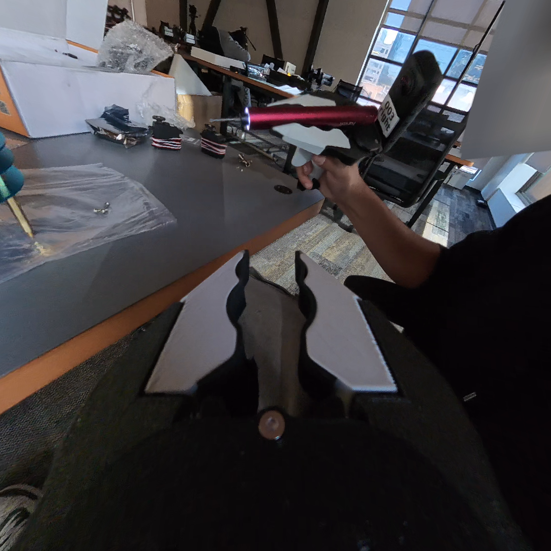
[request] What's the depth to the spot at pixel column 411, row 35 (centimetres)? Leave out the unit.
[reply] 409.6
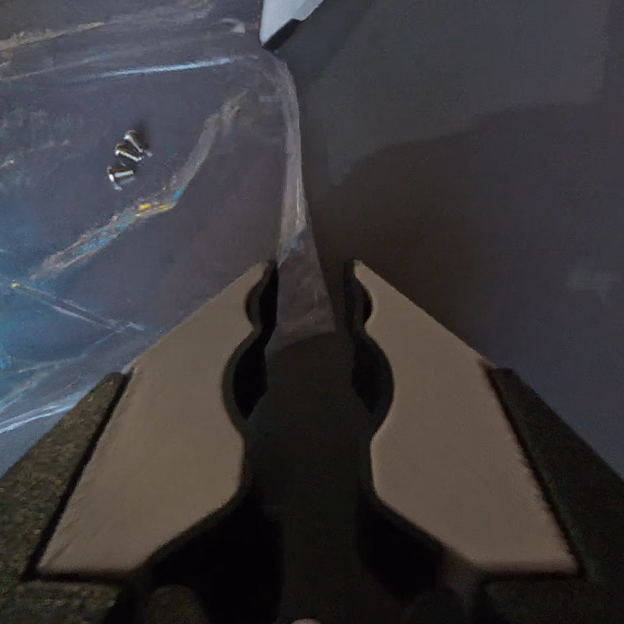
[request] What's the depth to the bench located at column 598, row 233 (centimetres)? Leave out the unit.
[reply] 15.9
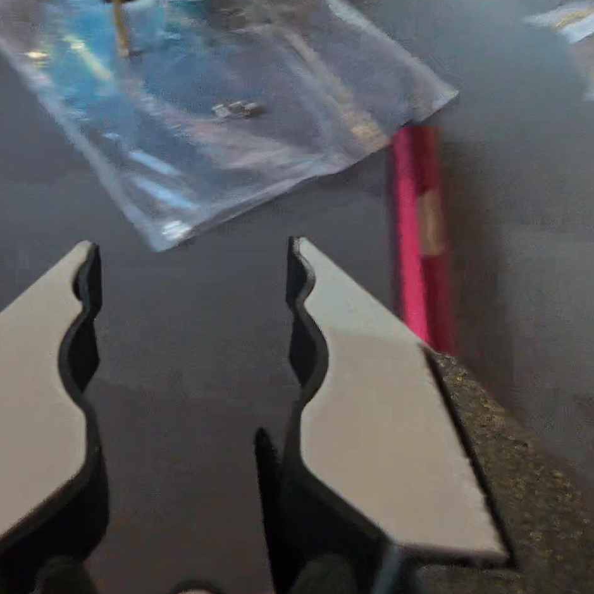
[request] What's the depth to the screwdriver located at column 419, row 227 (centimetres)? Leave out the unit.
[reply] 22.9
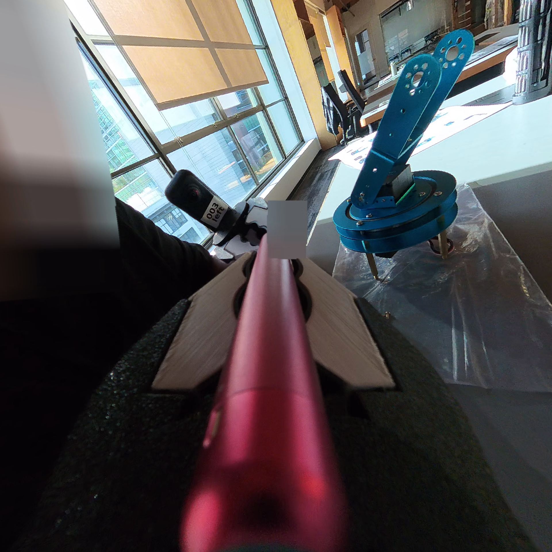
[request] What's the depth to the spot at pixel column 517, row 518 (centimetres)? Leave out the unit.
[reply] 11.0
